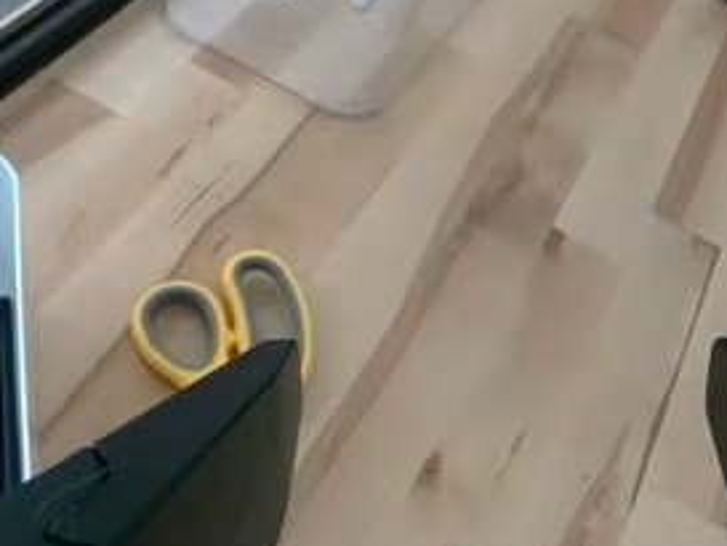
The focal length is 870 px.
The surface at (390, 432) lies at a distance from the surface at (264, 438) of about 29 cm.
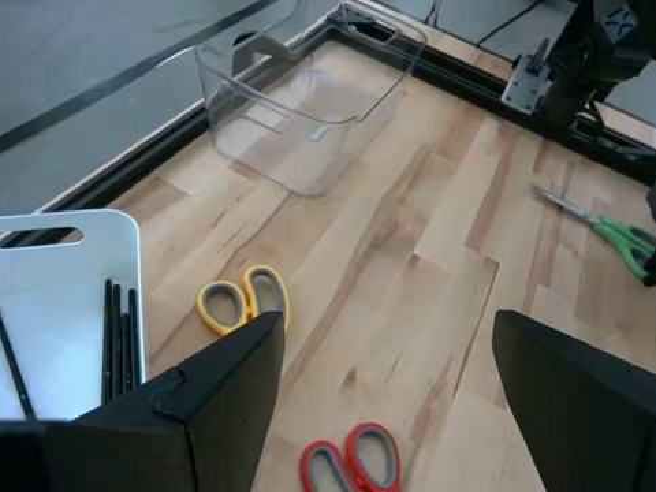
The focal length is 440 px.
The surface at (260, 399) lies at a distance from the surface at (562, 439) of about 6 cm.
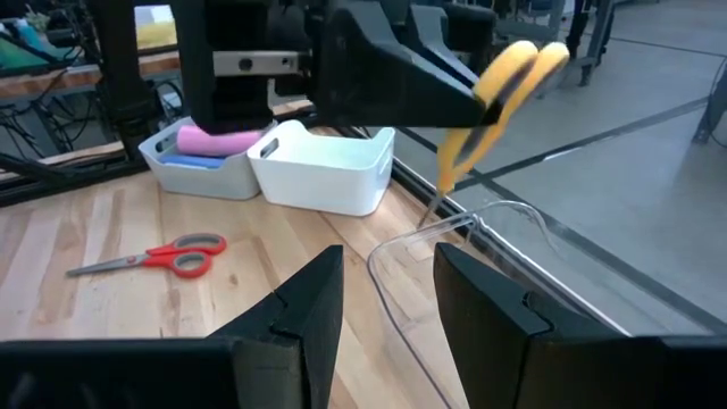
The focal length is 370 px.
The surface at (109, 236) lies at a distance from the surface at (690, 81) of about 416 cm.
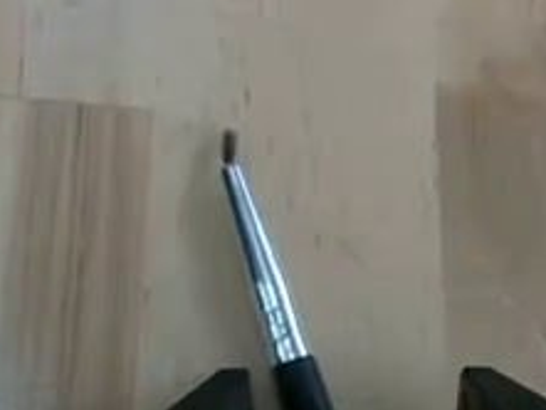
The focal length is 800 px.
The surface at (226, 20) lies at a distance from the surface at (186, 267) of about 4 cm.
